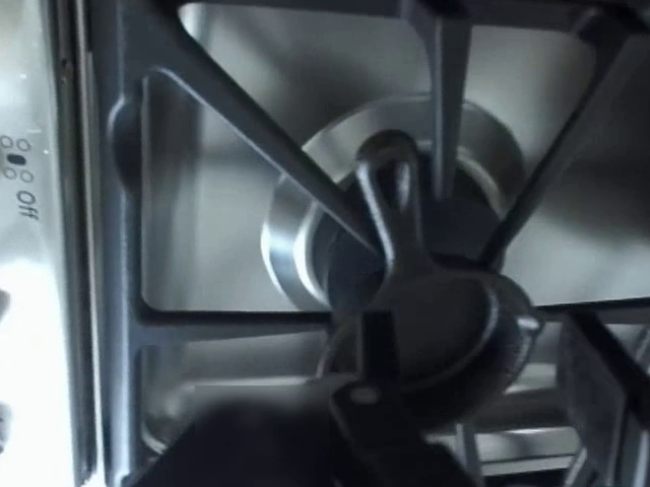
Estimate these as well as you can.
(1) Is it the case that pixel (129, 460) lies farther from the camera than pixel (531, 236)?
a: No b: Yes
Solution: a
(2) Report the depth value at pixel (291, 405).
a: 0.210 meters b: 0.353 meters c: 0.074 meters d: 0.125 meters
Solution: d
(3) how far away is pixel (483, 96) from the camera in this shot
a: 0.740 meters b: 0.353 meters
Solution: b
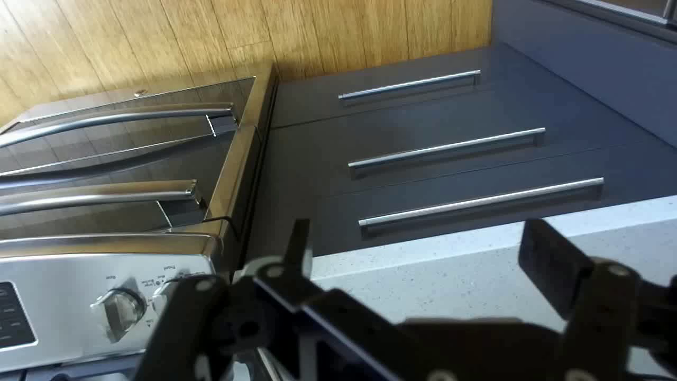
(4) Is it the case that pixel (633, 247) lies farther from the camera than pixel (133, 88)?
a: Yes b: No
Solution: b
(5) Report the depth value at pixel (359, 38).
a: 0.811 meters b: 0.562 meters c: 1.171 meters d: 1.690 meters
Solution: c
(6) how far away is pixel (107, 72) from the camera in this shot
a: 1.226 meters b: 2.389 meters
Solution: a
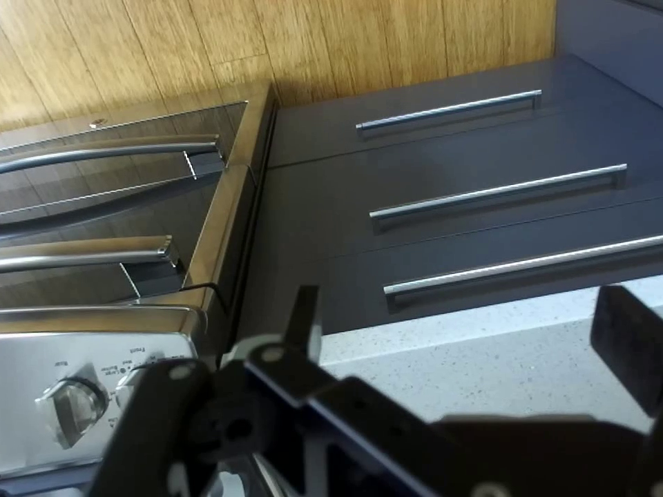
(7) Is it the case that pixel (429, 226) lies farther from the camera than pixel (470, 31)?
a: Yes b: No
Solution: b
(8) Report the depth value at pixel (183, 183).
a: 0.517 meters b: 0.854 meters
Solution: b
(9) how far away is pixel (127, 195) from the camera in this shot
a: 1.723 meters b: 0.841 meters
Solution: b
